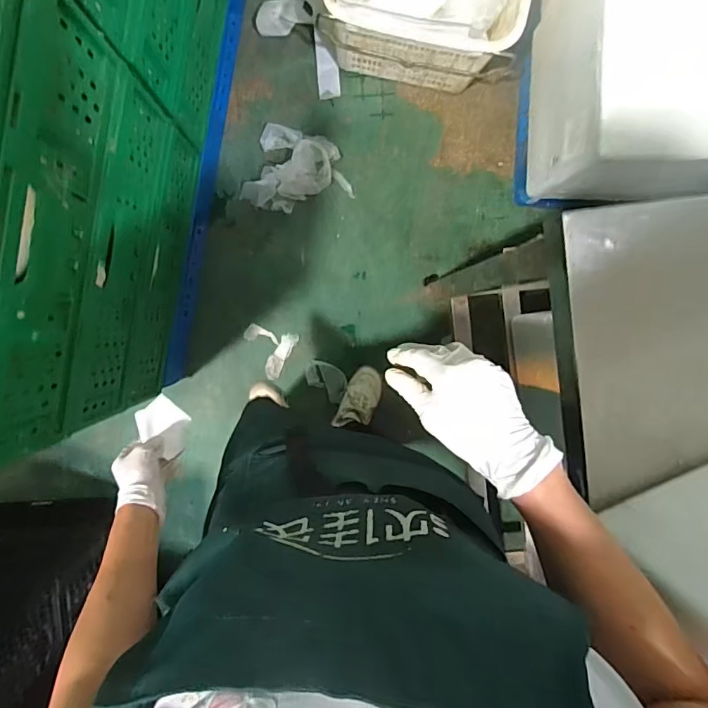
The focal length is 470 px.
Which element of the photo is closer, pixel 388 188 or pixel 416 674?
pixel 416 674

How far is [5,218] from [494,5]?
1042mm

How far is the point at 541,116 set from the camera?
3.491 ft

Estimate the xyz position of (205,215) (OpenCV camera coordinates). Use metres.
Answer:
(-0.404, -0.374, 1.220)

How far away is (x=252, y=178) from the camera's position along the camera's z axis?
4.051 ft

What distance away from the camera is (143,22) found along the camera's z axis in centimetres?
69.8

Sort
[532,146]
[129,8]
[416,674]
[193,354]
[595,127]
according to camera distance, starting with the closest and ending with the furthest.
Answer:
[416,674], [129,8], [595,127], [532,146], [193,354]

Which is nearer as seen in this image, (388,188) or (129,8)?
(129,8)

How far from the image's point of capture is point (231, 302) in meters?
1.250

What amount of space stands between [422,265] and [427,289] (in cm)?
6.6

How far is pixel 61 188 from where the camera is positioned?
58.0 centimetres

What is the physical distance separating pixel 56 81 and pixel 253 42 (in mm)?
839

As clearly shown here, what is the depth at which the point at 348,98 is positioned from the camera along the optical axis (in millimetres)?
1232

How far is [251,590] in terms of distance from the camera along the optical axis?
272 mm

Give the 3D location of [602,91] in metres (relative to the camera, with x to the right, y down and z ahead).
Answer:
(0.414, -0.448, 0.835)

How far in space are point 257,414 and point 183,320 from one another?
1.678ft

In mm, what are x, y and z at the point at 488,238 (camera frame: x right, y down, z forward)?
(348, -310, 1294)

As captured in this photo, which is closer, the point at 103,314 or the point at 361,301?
the point at 103,314

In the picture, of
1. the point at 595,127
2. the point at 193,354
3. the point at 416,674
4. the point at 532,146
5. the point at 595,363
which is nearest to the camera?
the point at 416,674

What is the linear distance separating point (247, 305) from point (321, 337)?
0.220m

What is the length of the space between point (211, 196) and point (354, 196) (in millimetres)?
383

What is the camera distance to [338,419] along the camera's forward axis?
4.002 feet

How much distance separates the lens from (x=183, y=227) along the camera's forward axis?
1.052 m
